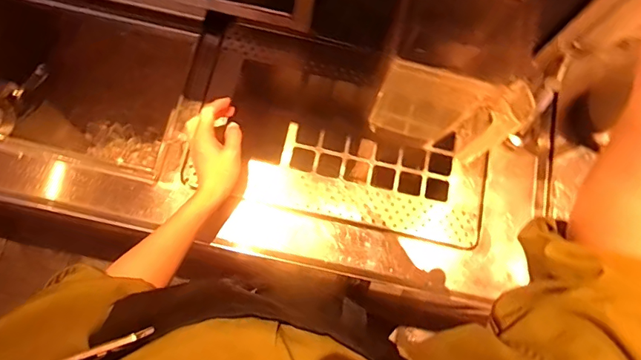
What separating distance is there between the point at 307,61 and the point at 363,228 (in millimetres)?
272

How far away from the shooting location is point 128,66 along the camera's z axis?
1014 mm

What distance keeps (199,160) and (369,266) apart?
264 mm

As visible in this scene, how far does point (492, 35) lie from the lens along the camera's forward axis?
2.113 feet

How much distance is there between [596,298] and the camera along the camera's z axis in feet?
0.952

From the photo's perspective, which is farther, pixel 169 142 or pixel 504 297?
pixel 169 142

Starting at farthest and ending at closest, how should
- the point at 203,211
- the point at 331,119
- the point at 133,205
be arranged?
the point at 331,119, the point at 133,205, the point at 203,211

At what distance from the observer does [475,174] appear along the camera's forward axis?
687 millimetres

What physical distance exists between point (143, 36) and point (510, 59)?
0.751 m

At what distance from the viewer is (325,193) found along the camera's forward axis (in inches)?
25.94

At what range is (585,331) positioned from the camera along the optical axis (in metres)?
0.286

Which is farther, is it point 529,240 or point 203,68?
point 203,68

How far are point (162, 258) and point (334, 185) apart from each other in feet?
0.860

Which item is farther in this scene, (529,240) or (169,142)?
(169,142)

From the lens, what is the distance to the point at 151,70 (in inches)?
41.29

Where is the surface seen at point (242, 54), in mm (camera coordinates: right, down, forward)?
(-119, -192, 706)

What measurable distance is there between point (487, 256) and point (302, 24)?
16.26 inches

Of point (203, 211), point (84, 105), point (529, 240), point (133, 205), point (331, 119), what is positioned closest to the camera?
point (529, 240)

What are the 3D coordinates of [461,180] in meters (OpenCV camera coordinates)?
(0.205, 0.000, 0.684)

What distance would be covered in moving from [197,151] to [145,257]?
0.485 ft

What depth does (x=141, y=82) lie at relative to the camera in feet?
3.435

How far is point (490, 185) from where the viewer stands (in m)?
0.695

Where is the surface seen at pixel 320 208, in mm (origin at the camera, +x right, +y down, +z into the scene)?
(-1, 39, 651)
